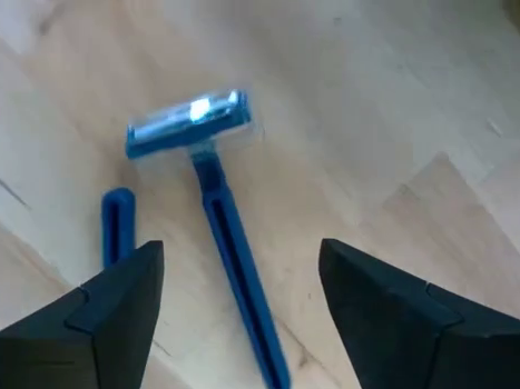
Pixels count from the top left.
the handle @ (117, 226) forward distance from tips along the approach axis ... 1.7 cm
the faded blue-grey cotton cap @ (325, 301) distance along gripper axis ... Not in this picture
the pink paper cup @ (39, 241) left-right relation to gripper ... Not visible
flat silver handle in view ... No
